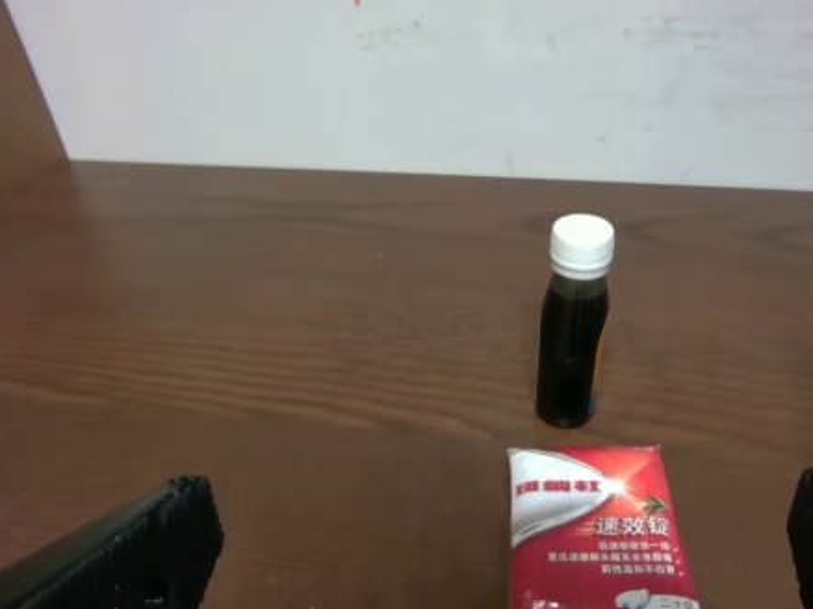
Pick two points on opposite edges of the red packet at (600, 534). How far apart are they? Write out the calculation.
Physical size: about 6.5 cm
Opposite edges: (510, 536), (677, 533)
Apparent size = sqrt((677 - 510)^2 + (536 - 533)^2) = 167 px
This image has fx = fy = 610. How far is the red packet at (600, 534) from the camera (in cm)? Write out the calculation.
Distance = focal length * physical size / apparent size = 610 * 6.5 / 167 = 23.7 cm
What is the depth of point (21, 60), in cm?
60.7
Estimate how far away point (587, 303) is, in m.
0.287
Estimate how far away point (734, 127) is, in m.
0.555
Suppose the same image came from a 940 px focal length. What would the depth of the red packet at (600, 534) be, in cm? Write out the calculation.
Distance = focal length * physical size / apparent size = 940 * 6.5 / 167 = 36.6 cm
